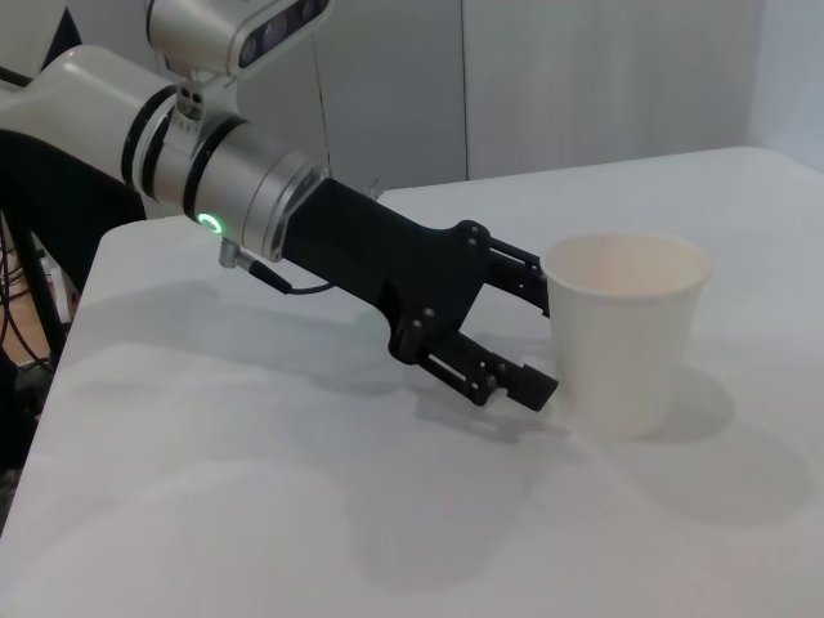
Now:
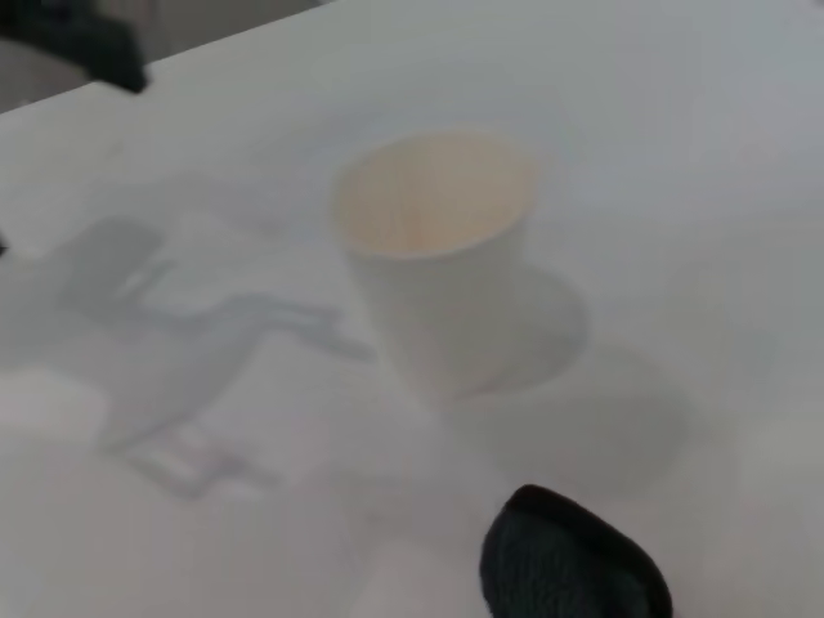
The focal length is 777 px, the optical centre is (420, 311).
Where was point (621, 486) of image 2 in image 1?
[730, 527]
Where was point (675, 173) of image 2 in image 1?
[796, 328]
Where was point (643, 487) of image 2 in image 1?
[749, 532]
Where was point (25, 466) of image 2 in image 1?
[243, 428]
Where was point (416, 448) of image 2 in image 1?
[557, 472]
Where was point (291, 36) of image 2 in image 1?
[477, 192]
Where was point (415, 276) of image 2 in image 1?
[588, 321]
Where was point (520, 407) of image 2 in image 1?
[648, 461]
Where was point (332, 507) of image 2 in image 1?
[484, 497]
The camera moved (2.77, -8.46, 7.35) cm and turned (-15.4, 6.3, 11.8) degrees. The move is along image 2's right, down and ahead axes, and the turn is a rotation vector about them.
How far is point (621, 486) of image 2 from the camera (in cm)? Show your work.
Same point in image 1: (730, 527)
Lens distortion: small
Without the rotation = (730, 527) rotated by (15.4, -6.3, -11.8) degrees = (642, 256)
Disparity in y = 256 - 486 = -230 px
Pixels from centre = 256 - 311 = -55 px
Depth = (focal length · move down - pixels from centre · move ahead) / disparity = (777 · (-8.46) - (-55) · 7.35) / (-230) = (-6573.42 - (-404.25)) / (-230) = -6169.17 / (-230) = 26.8 cm
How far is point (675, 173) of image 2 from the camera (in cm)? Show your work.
Same point in image 1: (796, 328)
Lens distortion: small
Without the rotation = (796, 328) rotated by (15.4, -6.3, -11.8) degrees = (683, 51)
Disparity in y = 51 - 173 = -122 px
Pixels from centre = 51 - 311 = -260 px
Depth = (focal length · move down - pixels from centre · move ahead) / disparity = (777 · (-8.46) - (-260) · 7.35) / (-122) = (-6573.42 - (-1911)) / (-122) = -4662.42 / (-122) = 38.2 cm
